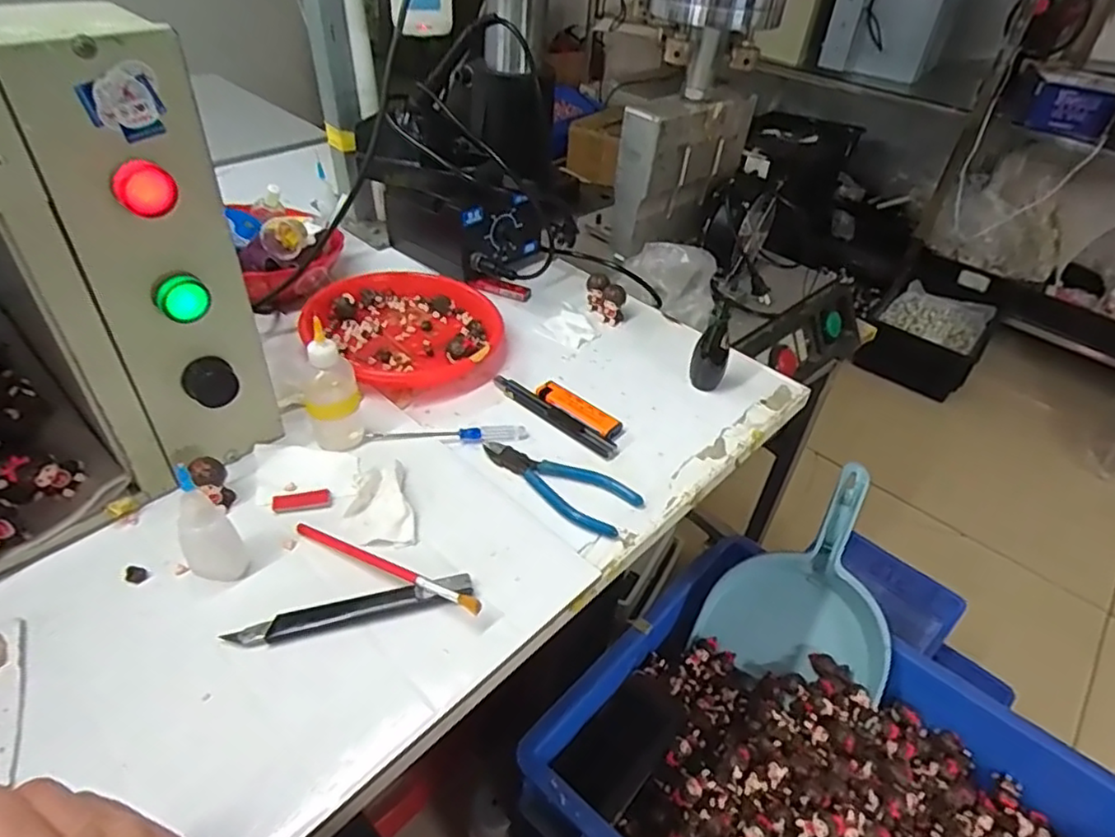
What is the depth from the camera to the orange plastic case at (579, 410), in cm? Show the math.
Edges: (541, 385), (620, 435)
Actual size across the view ≈ 7.9 cm
Size in the image = sqrt((620 - 541)^2 + (435 - 385)^2) = 93 px
Focal length ≈ 660 px
Depth = focal length * actual size / size in the image = 660 * 7.9 / 93 = 56.1 cm
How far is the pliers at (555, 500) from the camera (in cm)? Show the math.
Edges: (483, 445), (643, 506)
Actual size across the view ≈ 13.3 cm
Size in the image = sqrt((643 - 483)^2 + (506 - 445)^2) = 171 px
Depth = focal length * actual size / size in the image = 660 * 13.3 / 171 = 51.3 cm
